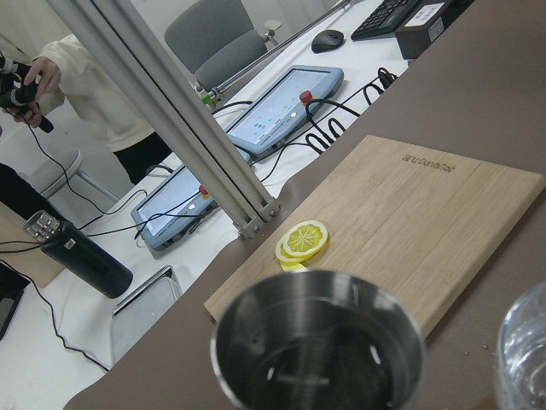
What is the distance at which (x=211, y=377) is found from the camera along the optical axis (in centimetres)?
44.4

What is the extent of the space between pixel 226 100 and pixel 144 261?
62.1 cm

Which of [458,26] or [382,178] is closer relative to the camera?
[382,178]

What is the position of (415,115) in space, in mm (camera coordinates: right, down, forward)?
(205, -132, 570)

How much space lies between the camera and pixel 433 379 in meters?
0.330

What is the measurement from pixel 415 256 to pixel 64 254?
25.16 inches

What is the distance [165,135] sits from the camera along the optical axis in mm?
455

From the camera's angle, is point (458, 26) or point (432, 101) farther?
point (458, 26)

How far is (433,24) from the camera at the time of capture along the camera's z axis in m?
0.814

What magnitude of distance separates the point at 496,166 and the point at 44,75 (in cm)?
105.6

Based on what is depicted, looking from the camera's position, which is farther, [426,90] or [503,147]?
[426,90]

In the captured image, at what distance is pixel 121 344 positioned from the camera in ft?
2.205

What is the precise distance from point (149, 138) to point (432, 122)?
41.32 inches

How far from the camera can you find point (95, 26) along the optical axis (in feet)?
1.259

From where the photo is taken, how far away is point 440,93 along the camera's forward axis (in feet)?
1.892

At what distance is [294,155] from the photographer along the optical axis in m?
0.839

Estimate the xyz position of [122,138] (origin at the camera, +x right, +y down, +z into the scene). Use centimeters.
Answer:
(-50.2, -22.8, 131.8)

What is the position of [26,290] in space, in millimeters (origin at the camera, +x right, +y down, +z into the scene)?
(-674, 228, 1081)

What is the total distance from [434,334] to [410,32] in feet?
2.272

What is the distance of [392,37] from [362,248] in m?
0.748

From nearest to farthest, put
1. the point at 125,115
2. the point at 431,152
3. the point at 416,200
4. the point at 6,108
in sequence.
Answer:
the point at 416,200 → the point at 431,152 → the point at 6,108 → the point at 125,115

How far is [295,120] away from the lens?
0.894 m

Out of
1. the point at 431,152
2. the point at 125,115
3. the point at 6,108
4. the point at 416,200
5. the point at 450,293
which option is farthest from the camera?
the point at 125,115
